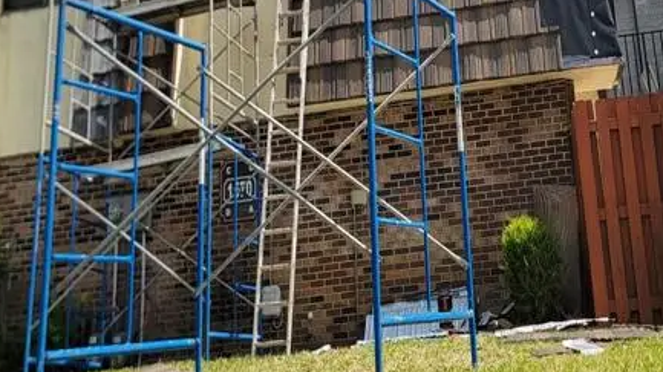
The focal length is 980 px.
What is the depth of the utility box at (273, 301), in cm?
931.2
